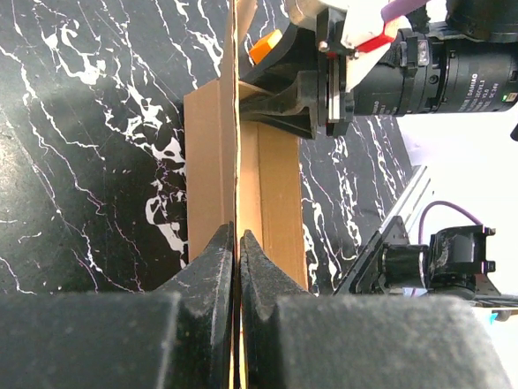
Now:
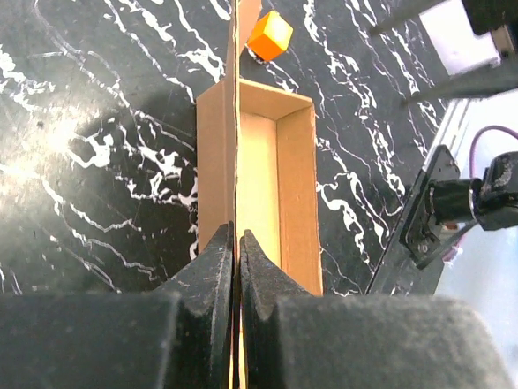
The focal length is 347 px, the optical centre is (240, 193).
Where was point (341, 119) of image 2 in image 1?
[315, 152]
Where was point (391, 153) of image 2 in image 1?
[354, 202]
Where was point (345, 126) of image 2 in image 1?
[318, 160]
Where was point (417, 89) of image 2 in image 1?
[383, 160]
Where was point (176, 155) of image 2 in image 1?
[160, 109]
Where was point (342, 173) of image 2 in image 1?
[309, 200]
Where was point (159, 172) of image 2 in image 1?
[139, 116]
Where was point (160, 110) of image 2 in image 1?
[158, 64]
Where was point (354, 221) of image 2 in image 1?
[311, 249]
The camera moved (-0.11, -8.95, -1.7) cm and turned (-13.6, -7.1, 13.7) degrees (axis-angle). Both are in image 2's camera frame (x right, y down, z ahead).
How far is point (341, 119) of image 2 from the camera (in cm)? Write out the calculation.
Match in image 1: (315, 152)
Lens distortion: small
Without the rotation = (315, 152) rotated by (13.6, 7.1, -13.7) degrees = (344, 38)
Shift in y = 38 - 119 = -81 px
Pixels from centre = 38 - 193 = -155 px
Depth = (focal length · move down - pixels from centre · move ahead) / shift = (347 · (-8.95) - (-155) · (-1.7)) / (-81) = (-3105.65 - 263.5) / (-81) = -3369.15 / (-81) = 41.6 cm
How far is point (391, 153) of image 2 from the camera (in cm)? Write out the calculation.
Match in image 1: (354, 202)
Lens distortion: small
Without the rotation = (354, 202) rotated by (13.6, 7.1, -13.7) degrees = (397, 82)
Shift in y = 82 - 153 = -71 px
Pixels from centre = 82 - 193 = -111 px
Depth = (focal length · move down - pixels from centre · move ahead) / shift = (347 · (-8.95) - (-111) · (-1.7)) / (-71) = (-3105.65 - 188.7) / (-71) = -3294.35 / (-71) = 46.4 cm
